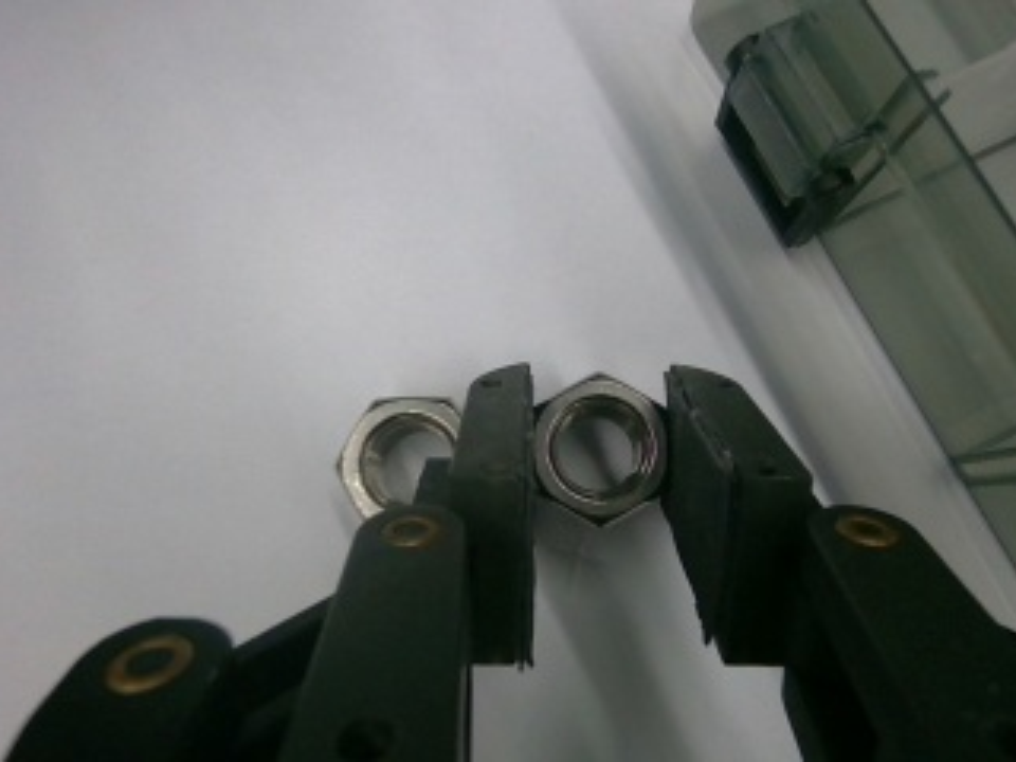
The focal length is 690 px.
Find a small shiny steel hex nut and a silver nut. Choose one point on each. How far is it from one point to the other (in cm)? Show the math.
Small shiny steel hex nut: at (401, 417), depth ≈ 9.5 cm
Silver nut: at (601, 398), depth ≈ 9.4 cm
Difference in the image plane ≈ 2.8 cm
Depth difference = 9.5 - 9.4 = 0.1 cm
Total distance = sqrt(difference in the image plane^2 + depth difference^2) = sqrt(2.8^2 + 0.1^2) = 2.8 cm
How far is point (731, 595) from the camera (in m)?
0.07
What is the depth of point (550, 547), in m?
0.11
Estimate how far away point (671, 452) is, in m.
0.09
